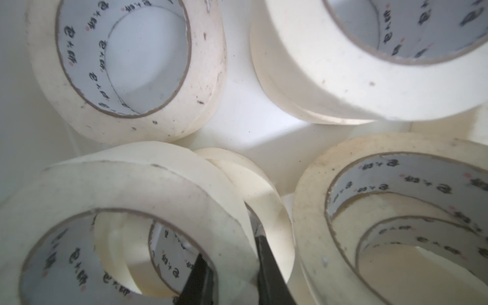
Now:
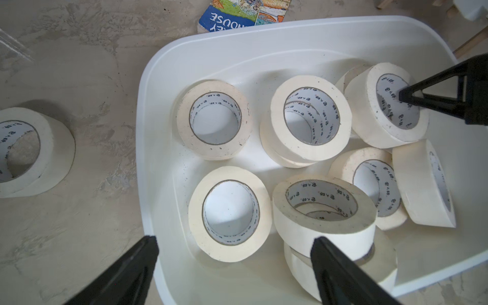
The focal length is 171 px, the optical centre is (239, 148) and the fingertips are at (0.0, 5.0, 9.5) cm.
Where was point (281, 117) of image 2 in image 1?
out of view
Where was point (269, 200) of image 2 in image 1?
[285, 222]
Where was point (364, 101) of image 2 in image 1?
out of view
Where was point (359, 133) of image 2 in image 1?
out of view
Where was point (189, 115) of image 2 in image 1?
[59, 54]
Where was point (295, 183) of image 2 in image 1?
[345, 168]
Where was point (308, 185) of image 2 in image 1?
[376, 165]
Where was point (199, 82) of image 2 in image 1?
out of view
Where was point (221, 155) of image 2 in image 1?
[160, 138]
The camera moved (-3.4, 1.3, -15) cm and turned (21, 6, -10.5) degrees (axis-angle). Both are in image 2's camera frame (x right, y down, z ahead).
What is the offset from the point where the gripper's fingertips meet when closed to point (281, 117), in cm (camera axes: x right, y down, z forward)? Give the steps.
Same point in image 1: out of view, so can't triangulate
Depth by eye: about 22.7 cm
Right of the camera: about 5.6 cm
Down from the camera: about -3.9 cm
Offset = (right, down, depth) - fingertips = (5.6, -3.9, 22.7) - (0.0, 5.0, 9.5) = (5.6, -8.9, 13.2) cm
Between the fingers? no
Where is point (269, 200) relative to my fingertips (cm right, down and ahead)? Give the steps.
Same point in image 1: (285, 222)
Lens distortion: small
With the camera's turn undone = (285, 222) rotated by (-21, -6, 10.5) degrees = (252, 321)
Parallax in y = 321 - 200 = 121 px
Pixels from centre = 321 - 148 = 173 px
Depth = (focal length * move down - pixels from centre * move ahead) / parallax = (171 * 1.3 - 173 * (-15)) / 121 = (222.3 - (-2595)) / 121 = 2817.3 / 121 = 23.3 cm
Right of the camera: about 4.1 cm
Down from the camera: about 6.6 cm
Offset = (right, down, depth) - fingertips = (4.1, 6.6, 23.3) - (0.0, 5.0, 9.5) = (4.1, 1.6, 13.8) cm
Between the fingers? no
